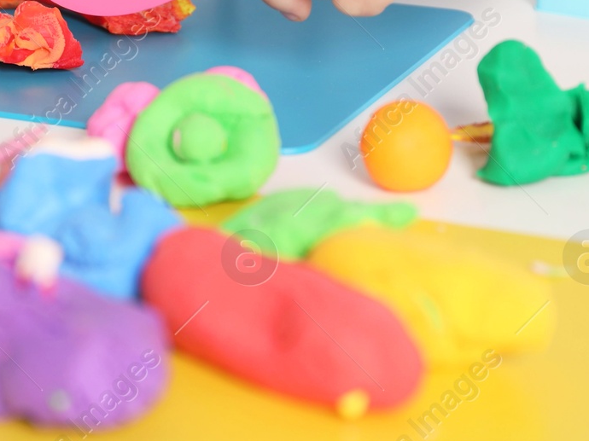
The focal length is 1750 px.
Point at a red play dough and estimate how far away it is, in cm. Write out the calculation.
Position in the image: (281, 323)
Edges: (147, 266), (417, 383)
Apparent size = √((417 - 147)² + (383 - 266)²) = 294 px
Actual size ≈ 5.8 cm
Distance = focal length × actual size / apparent size = 1750 × 5.8 / 294 = 34.5 cm
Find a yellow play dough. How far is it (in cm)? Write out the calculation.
Position in the image: (443, 292)
Edges: (317, 246), (552, 335)
Apparent size = √((552 - 317)² + (335 - 246)²) = 251 px
Actual size ≈ 5.1 cm
Distance = focal length × actual size / apparent size = 1750 × 5.1 / 251 = 35.6 cm
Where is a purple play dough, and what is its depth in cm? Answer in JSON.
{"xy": [33, 346], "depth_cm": 33.8}
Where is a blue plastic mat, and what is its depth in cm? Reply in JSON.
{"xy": [218, 35], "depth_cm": 56.5}
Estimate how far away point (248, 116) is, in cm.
42.5
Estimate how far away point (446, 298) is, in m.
0.351
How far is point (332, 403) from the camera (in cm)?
34.0
